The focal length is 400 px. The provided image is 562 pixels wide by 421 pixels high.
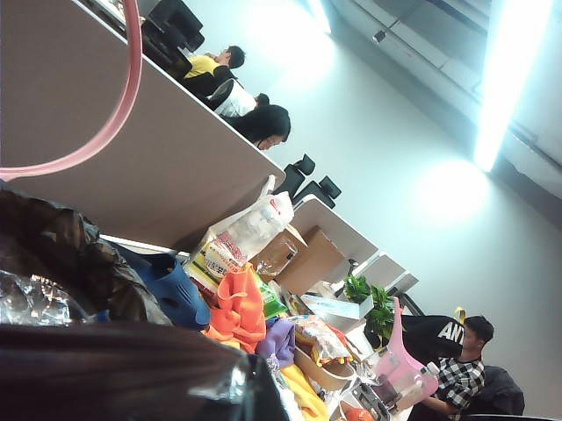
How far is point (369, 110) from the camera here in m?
5.23

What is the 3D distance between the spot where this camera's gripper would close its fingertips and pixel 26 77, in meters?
0.52

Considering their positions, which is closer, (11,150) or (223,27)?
(11,150)

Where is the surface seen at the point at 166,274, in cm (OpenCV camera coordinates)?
(-23.8, 12.2, 77.8)

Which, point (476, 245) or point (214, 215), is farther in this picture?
point (476, 245)

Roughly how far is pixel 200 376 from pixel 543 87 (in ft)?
12.01

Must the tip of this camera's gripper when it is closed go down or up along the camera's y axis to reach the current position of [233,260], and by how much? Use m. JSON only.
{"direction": "down", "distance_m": 0.073}

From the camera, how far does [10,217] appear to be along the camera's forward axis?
28.7cm

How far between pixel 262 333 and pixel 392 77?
197.07 inches

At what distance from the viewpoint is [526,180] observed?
15.152ft

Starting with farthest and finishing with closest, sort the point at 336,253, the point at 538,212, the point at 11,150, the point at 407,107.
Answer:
the point at 407,107 → the point at 538,212 → the point at 336,253 → the point at 11,150

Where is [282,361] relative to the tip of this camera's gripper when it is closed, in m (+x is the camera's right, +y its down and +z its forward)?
(-0.006, 0.327, 0.875)

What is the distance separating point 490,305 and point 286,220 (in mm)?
4197

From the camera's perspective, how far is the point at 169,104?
2.063 ft

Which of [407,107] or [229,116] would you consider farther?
[407,107]

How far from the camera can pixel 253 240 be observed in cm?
97.2

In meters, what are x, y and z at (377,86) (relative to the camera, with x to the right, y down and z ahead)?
(1.171, -1.657, 5.285)

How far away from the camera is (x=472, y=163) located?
15.736ft

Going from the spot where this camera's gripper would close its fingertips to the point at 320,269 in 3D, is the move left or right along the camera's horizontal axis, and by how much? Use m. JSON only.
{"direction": "right", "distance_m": 0.124}

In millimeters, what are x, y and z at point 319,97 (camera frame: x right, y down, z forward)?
(417, -1549, 5423)

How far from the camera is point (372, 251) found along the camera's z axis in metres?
2.25

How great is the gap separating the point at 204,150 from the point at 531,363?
4.71m

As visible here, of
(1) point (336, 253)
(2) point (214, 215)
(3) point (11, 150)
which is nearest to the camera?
(3) point (11, 150)

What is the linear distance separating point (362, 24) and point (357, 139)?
1523mm

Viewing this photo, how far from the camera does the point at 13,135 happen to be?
0.52 meters

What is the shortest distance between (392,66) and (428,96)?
640 mm

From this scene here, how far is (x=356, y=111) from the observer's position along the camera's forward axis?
17.263ft
